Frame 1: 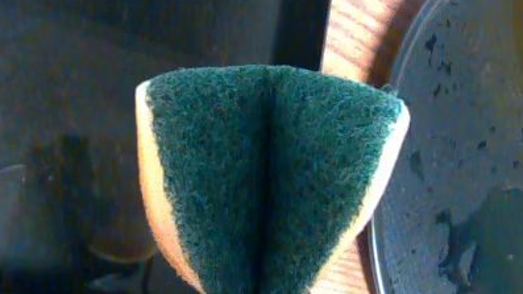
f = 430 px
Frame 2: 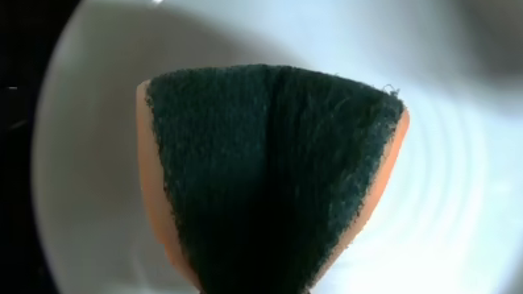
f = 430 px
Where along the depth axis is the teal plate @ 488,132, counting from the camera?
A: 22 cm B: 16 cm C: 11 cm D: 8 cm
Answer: B
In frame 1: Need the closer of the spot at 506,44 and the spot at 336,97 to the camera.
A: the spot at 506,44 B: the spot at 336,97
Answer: B
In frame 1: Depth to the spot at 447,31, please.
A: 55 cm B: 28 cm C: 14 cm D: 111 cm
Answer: B
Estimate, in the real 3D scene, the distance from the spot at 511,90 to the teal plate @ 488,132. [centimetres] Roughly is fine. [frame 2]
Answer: 2 cm.
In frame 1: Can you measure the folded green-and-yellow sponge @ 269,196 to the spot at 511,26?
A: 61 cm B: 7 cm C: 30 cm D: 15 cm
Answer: C
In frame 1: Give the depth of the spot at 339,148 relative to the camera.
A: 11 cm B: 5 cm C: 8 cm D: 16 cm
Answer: C
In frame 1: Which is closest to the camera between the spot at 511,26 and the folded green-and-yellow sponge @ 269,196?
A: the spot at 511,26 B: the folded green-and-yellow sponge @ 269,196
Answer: B
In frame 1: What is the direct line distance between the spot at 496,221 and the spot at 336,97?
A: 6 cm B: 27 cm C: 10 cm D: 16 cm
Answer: B
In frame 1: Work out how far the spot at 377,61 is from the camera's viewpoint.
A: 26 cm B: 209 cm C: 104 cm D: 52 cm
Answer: A
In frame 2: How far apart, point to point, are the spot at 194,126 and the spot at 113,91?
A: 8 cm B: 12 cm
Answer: A
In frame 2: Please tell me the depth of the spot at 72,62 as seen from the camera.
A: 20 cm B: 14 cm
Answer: B
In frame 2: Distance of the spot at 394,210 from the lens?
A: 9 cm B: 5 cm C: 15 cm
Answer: C
